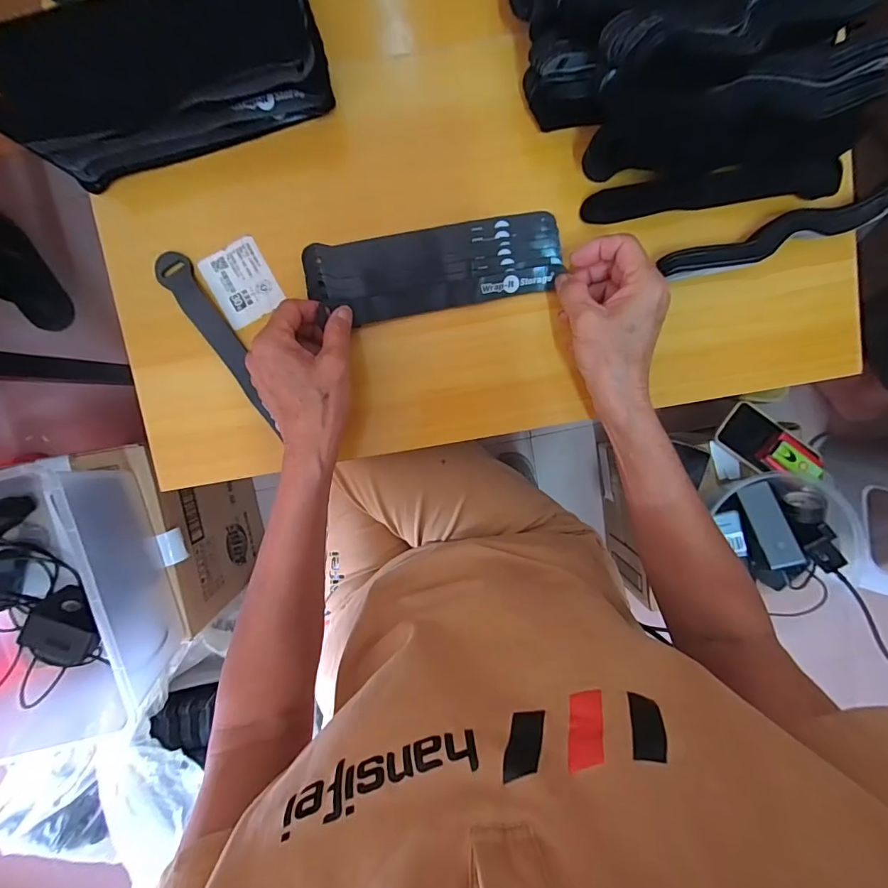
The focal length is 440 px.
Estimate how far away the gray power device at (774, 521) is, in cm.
63.5
